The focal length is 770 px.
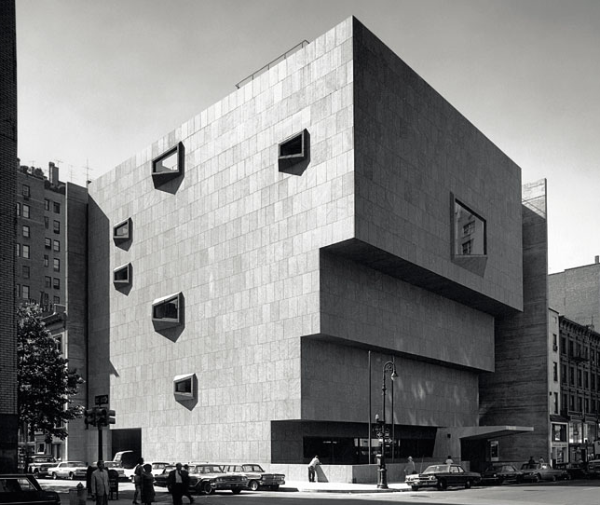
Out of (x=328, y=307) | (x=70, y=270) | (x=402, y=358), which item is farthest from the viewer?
(x=70, y=270)

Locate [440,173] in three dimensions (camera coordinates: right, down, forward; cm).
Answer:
(1174, -659, 6449)

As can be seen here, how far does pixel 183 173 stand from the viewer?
221 ft

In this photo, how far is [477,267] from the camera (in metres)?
68.5

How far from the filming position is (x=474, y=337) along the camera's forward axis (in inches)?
2960

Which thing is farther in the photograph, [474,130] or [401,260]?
[474,130]

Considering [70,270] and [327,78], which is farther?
[70,270]

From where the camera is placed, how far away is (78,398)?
75694 millimetres

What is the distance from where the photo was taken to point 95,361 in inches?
2990

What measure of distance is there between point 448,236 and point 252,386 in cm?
2094

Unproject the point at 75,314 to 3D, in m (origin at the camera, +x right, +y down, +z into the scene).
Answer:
(-22.37, 6.16, 77.07)

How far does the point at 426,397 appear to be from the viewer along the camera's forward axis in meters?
68.5

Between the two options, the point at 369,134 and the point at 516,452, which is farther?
the point at 516,452

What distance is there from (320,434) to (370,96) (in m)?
25.8

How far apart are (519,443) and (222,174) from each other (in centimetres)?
4180

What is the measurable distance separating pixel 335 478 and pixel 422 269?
19.1m

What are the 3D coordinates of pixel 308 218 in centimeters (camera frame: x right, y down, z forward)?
(64, -244, 5536)

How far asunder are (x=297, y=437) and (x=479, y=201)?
28.1 metres

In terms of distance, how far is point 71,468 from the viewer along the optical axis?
58.2 meters

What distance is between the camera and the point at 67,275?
254ft

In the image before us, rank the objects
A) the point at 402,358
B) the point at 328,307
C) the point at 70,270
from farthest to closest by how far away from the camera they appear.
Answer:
1. the point at 70,270
2. the point at 402,358
3. the point at 328,307

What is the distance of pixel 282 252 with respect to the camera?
188ft

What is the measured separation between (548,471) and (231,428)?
23821mm
